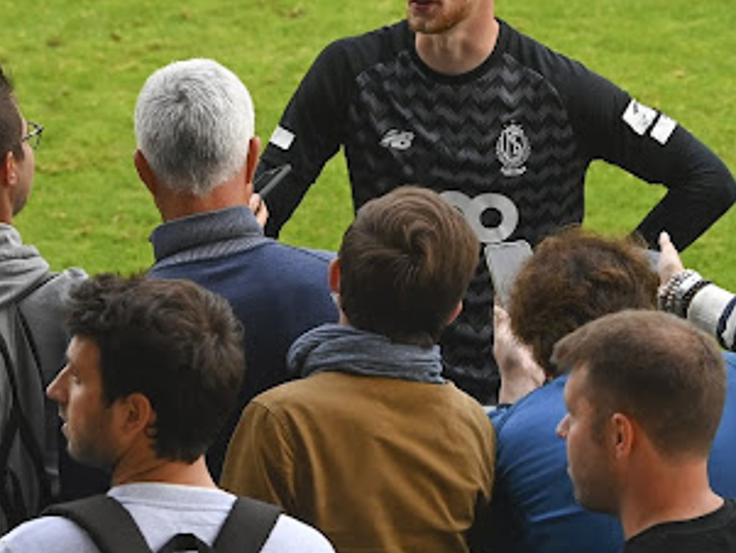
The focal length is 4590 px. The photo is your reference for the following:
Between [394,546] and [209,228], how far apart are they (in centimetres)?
91

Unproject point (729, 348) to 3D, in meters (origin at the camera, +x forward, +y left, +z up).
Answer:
(7.32, -0.58, -0.12)

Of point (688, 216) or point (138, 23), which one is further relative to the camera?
point (138, 23)

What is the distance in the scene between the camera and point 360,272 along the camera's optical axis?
6.02 meters

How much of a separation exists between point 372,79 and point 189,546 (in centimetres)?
370

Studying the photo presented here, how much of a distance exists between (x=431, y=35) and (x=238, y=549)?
364 centimetres

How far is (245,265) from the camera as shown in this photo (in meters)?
6.69

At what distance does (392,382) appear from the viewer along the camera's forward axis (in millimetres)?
6036

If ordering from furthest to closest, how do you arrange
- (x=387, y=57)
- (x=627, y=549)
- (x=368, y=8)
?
1. (x=368, y=8)
2. (x=387, y=57)
3. (x=627, y=549)

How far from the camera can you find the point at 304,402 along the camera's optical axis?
19.5 ft

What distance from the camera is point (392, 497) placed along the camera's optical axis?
5.97 metres

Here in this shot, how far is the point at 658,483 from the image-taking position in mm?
5403

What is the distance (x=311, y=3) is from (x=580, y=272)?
42.2 feet

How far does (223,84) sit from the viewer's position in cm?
686

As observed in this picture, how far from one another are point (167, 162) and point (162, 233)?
0.11m

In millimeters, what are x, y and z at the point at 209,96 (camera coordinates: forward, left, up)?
(6806, 236, 266)

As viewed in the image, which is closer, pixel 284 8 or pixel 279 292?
pixel 279 292

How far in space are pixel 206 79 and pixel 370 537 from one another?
1121 mm

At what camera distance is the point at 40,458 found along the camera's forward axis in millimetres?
6180

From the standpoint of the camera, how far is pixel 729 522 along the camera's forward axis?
5438 millimetres

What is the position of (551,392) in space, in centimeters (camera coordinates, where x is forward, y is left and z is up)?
(614, -25, -16)

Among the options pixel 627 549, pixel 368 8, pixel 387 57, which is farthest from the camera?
pixel 368 8
